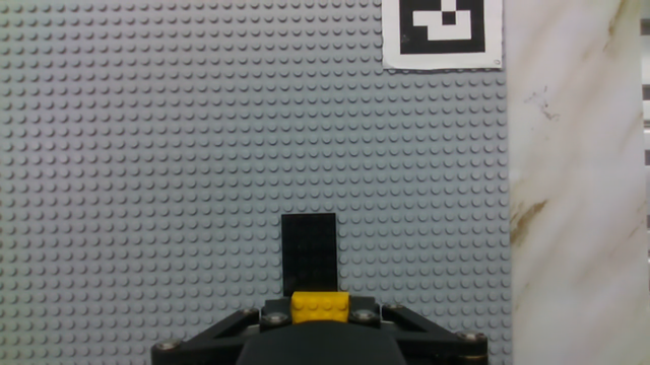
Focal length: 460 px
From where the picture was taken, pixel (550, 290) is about 0.276 m away.
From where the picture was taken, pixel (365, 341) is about 0.124 m away.
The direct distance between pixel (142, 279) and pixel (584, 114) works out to 0.279 m.
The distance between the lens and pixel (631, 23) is 0.279 m.
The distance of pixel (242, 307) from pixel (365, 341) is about 0.159 m.
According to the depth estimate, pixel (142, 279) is 0.266 m from the camera.
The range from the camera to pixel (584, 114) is 0.277 m.
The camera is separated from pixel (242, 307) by 0.268 m.
